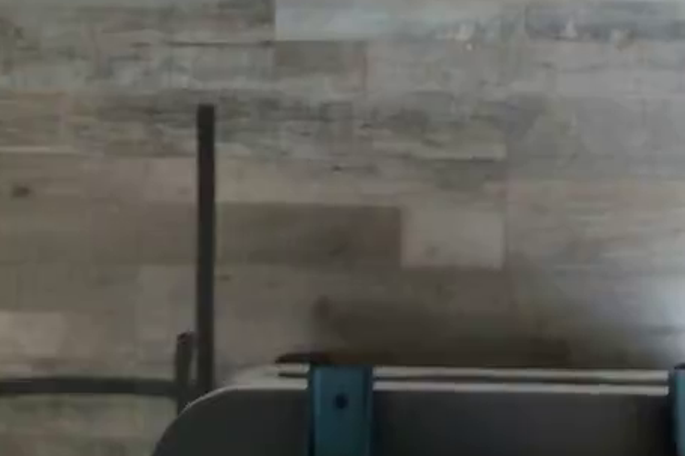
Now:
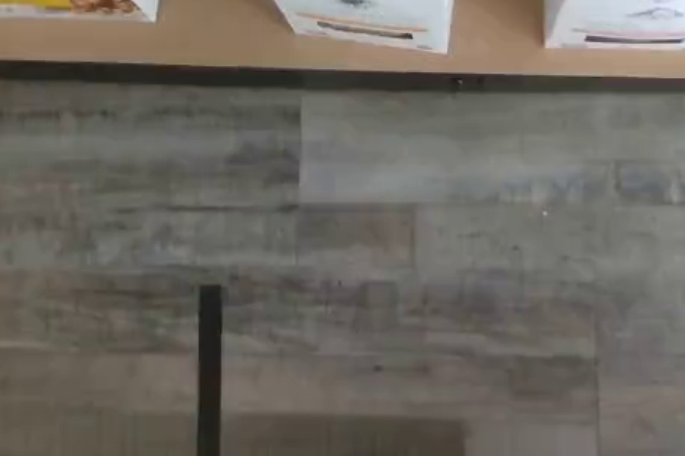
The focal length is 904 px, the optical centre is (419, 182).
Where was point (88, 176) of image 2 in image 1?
[108, 18]
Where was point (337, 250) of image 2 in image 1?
[305, 77]
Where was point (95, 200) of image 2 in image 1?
[114, 37]
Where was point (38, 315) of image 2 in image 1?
[72, 126]
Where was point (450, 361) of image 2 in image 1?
[393, 163]
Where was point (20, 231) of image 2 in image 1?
[56, 61]
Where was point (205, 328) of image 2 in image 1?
[202, 138]
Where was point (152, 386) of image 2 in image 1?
[162, 181]
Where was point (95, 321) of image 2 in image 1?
[117, 131]
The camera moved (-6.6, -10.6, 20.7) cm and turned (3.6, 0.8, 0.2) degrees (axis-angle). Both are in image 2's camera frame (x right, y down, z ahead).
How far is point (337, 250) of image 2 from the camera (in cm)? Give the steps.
Match in image 1: (305, 77)
Lens distortion: small
Corrected for the turn = (305, 77) rotated by (-3.6, -0.8, -0.2) degrees = (293, 135)
Shift in y = 135 - 250 = -115 px
Pixels from centre = 135 - 182 = -47 px
Depth = (focal length * move down - pixels from centre * move ahead) / shift = (904 * (-10.6) - (-47) * 20.7) / (-115) = (-9582.4 - (-972.9)) / (-115) = -8609.5 / (-115) = 74.9 cm
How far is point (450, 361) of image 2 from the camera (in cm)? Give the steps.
Match in image 1: (393, 163)
Lens distortion: small
Corrected for the turn = (393, 163) rotated by (-3.6, -0.8, -0.2) degrees = (380, 220)
Shift in y = 220 - 361 = -141 px
Pixels from centre = 220 - 182 = 38 px
Depth = (focal length * move down - pixels from centre * move ahead) / shift = (904 * (-10.6) - 38 * 20.7) / (-141) = (-9582.4 - 786.6) / (-141) = -10369 / (-141) = 73.5 cm
